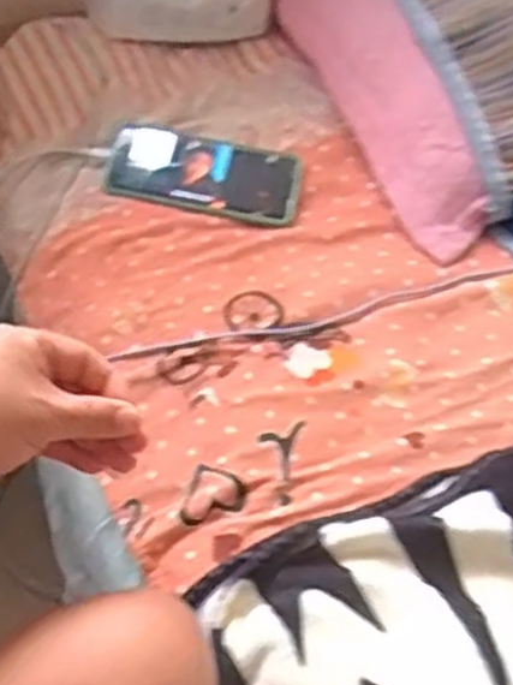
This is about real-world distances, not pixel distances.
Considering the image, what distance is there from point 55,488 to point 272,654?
277 mm

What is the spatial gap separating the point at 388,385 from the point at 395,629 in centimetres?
21.5

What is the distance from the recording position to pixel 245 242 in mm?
770

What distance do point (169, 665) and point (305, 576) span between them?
132 millimetres

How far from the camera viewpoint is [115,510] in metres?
0.63

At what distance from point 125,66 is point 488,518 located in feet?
1.78

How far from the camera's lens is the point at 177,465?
63.8 centimetres

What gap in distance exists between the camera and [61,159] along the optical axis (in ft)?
2.68

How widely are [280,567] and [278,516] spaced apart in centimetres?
5.5

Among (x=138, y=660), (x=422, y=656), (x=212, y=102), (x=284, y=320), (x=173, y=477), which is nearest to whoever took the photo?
(x=138, y=660)

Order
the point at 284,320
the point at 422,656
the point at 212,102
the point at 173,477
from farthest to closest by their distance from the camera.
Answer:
the point at 212,102 > the point at 284,320 > the point at 173,477 > the point at 422,656

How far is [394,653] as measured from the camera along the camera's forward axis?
509 mm

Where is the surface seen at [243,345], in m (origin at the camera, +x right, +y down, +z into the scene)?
(-0.010, 0.004, 0.689)

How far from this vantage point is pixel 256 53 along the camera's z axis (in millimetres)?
924

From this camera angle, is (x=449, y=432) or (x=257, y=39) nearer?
(x=449, y=432)

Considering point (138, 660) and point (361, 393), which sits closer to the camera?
point (138, 660)

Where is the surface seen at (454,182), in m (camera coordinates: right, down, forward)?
(0.163, -0.129, 0.780)

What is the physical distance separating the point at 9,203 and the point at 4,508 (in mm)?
446

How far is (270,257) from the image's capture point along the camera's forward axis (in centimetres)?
76.1

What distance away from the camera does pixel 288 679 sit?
0.51 meters

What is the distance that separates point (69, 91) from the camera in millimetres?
859

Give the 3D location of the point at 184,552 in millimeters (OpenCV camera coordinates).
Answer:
(-48, 141, 600)

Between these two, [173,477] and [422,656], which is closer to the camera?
[422,656]
